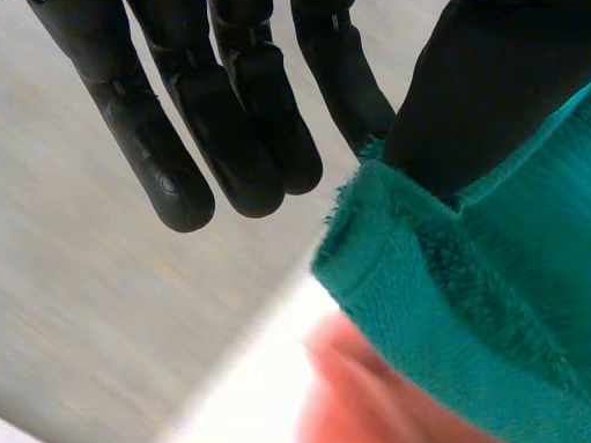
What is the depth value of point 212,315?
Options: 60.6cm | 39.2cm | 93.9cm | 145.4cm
60.6cm
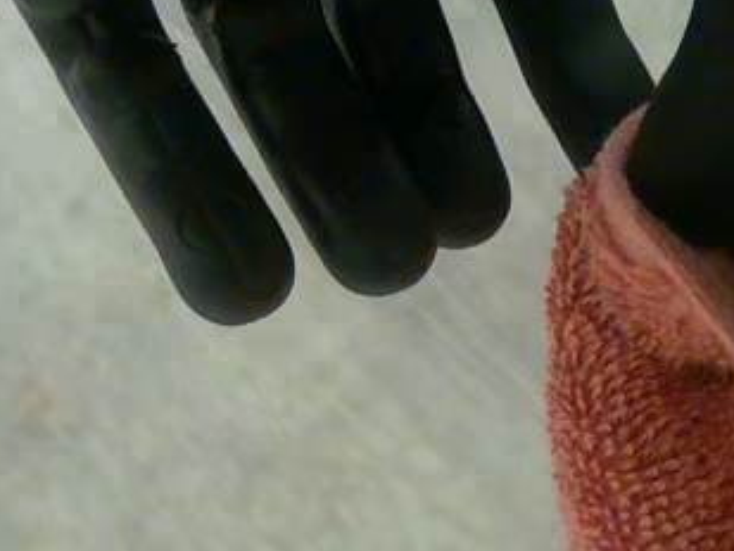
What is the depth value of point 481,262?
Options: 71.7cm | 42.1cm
71.7cm
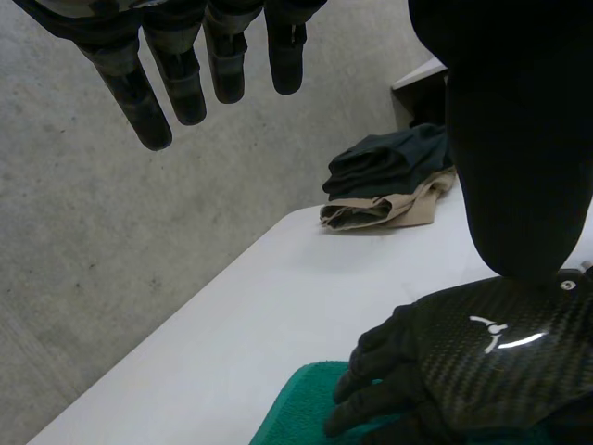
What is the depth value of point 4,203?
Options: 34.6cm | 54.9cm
54.9cm
